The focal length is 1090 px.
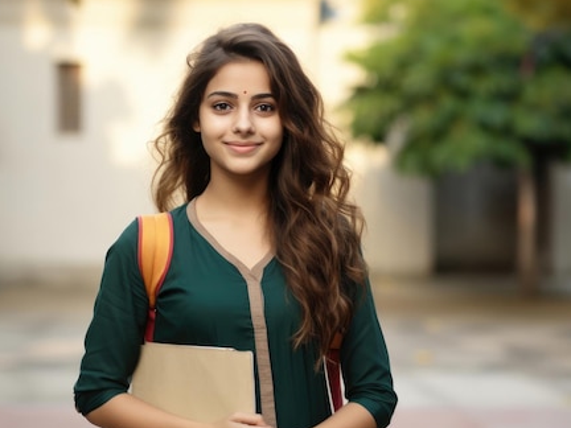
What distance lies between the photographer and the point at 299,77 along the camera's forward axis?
2376 millimetres

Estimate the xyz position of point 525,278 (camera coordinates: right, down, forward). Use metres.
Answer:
(3.97, 1.06, 18.30)

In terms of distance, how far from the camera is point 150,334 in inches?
90.3

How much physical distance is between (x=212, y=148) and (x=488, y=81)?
13995mm

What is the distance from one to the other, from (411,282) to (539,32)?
275 inches

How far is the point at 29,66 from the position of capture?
66.3 feet

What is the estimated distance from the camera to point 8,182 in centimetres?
2041

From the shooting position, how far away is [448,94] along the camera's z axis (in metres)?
16.1

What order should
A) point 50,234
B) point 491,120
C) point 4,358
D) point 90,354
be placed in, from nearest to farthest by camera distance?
1. point 90,354
2. point 4,358
3. point 491,120
4. point 50,234

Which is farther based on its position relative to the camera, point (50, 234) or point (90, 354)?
point (50, 234)

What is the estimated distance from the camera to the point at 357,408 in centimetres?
230

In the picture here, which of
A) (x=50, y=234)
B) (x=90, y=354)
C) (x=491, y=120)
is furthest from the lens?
(x=50, y=234)

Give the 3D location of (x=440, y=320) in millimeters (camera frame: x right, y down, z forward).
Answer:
(2215, 1519, 15697)

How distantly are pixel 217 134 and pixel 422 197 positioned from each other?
775 inches

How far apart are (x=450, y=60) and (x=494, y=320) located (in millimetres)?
3800

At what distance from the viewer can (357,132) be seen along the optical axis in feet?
55.4

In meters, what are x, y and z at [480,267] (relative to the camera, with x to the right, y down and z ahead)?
(4.06, 1.12, 23.00)

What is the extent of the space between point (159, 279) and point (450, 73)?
46.8 feet

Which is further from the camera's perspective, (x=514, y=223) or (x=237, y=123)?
(x=514, y=223)

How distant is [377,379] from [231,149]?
0.58m

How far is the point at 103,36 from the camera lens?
20299 mm

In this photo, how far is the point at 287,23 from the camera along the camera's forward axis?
67.9 feet

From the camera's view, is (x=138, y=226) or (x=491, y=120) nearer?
(x=138, y=226)
